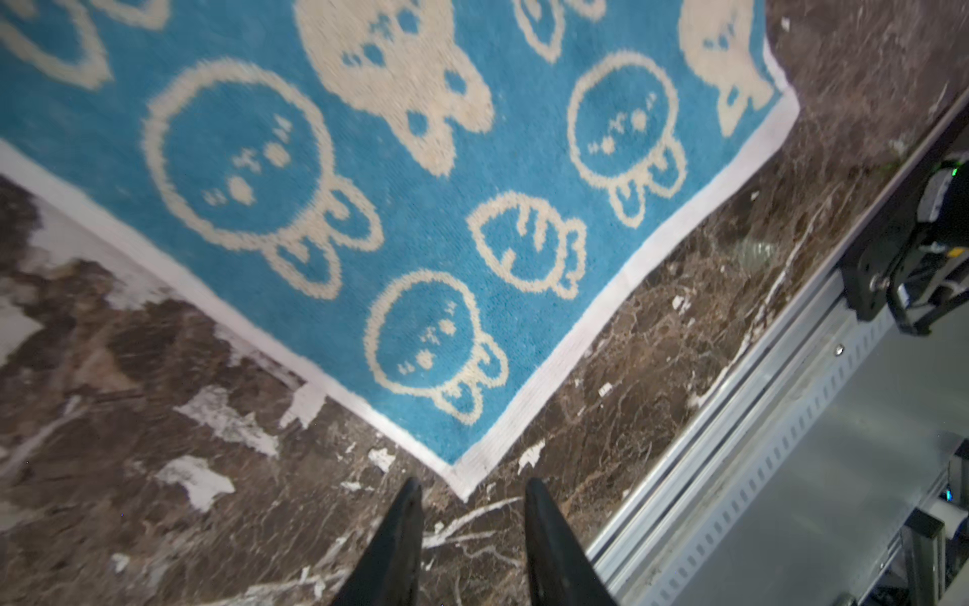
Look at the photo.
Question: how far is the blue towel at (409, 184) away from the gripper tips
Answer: 9.7 centimetres, roughly.

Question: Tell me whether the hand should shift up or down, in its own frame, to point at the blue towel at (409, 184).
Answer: It's up in the gripper's frame.

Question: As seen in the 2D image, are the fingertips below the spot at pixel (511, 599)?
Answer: No.

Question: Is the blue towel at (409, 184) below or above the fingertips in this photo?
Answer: In the photo, the blue towel at (409, 184) is above the fingertips.

